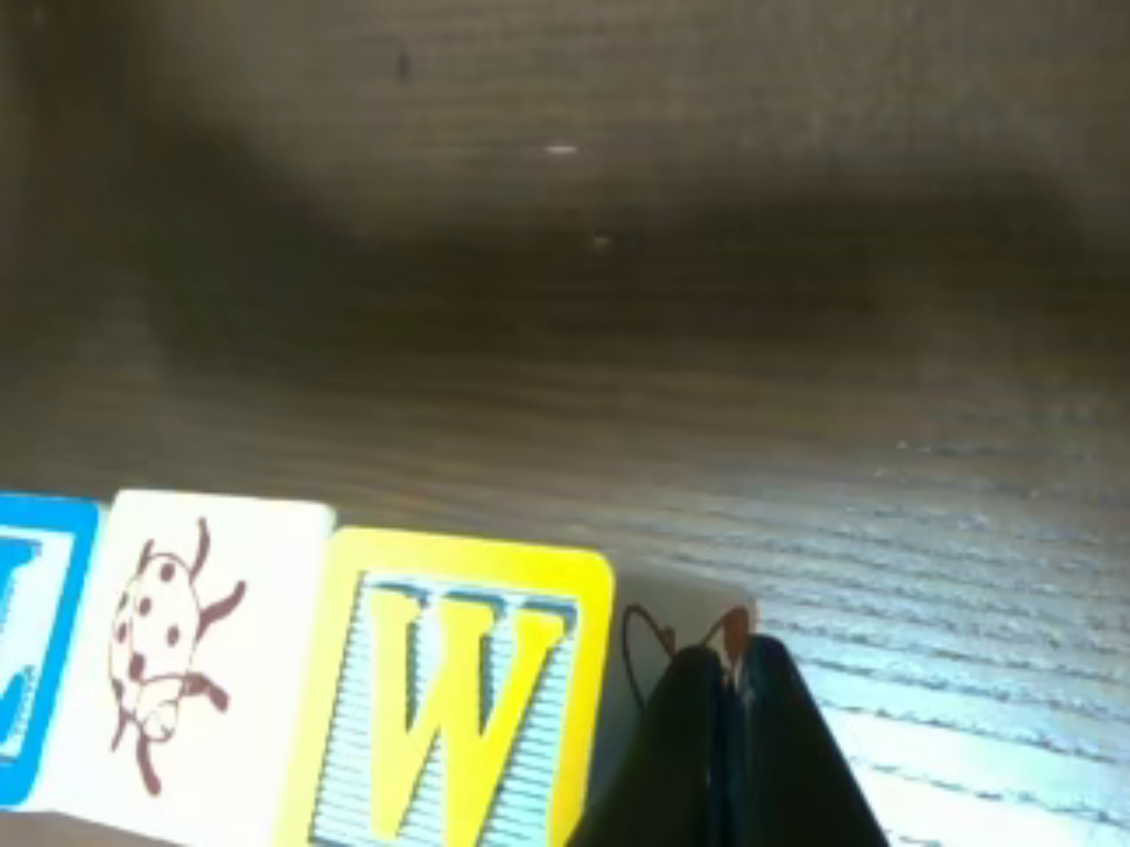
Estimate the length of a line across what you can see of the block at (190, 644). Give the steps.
Physical span: about 2.9 cm
Endpoints: (150, 834), (221, 498)
Span in the image = sqrt((221 - 150)^2 + (834 - 498)^2) = 343 px
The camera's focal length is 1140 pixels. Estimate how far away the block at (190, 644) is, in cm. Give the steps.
Distance from the camera = focal length * physical span / span in the image = 1140 * 2.9 / 343 = 9.6 cm
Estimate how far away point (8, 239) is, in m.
0.248
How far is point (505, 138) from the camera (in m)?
0.200
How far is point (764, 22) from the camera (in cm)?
18.2
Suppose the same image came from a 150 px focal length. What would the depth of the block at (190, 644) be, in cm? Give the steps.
Distance from the camera = focal length * physical span / span in the image = 150 * 2.9 / 343 = 1.3 cm
